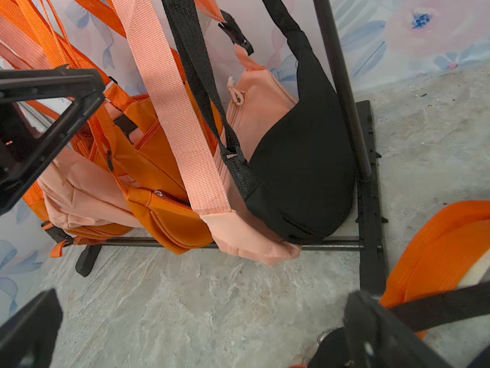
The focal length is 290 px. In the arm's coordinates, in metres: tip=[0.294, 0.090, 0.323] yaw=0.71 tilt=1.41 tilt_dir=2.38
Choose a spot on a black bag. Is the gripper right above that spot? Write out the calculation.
Black bag: at (300, 152)
Spot straight below the gripper: below the image
Error right in the image ~ 0.029 m
Error up in the image ~ 0.264 m
Image right, in the arm's axes = (cos(yaw), sin(yaw)) = (cos(0.71), sin(0.71)) = (0.758, 0.652)
Image up, in the arm's axes = (-sin(yaw), cos(yaw)) = (-0.652, 0.758)
Move = error right * image right + error up * image up = 0.029 * (0.758, 0.652) + 0.264 * (-0.652, 0.758) = (-0.150, 0.219) m
Goal = tip + move = (0.294, 0.090) + (-0.150, 0.219) = (0.144, 0.309) m
Distance to move = sqrt((-0.150)**2 + 0.219**2) = 0.265 m
Lined up (within 0.02 m)? 0.265 >= 0.02, so no
